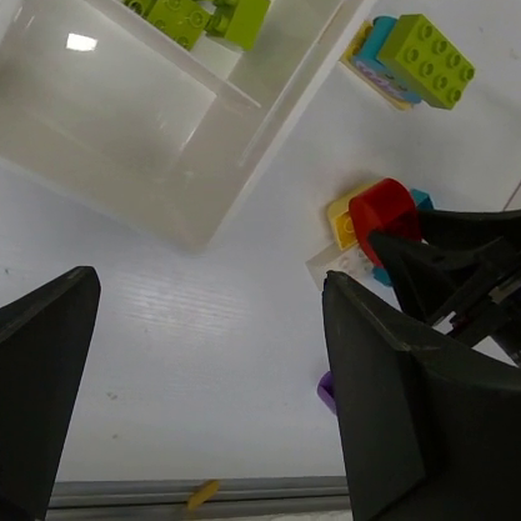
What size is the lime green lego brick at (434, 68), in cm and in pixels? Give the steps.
Actual size ≈ 6.5 cm
Edge pixels: (392, 29), (462, 94)
Size in pixels = √((462 − 392)² + (94 − 29)²) = 96 px
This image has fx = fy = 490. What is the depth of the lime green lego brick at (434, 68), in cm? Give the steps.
Distance from the camera = focal length × actual size ÷ size in pixels = 490 × 6.5 ÷ 96 = 33.2 cm
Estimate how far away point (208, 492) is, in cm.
45.9
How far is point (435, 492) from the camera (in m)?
0.070
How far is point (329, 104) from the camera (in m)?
0.371
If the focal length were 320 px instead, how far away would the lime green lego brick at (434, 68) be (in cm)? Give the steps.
Distance from the camera = focal length × actual size ÷ size in pixels = 320 × 6.5 ÷ 96 = 21.7 cm
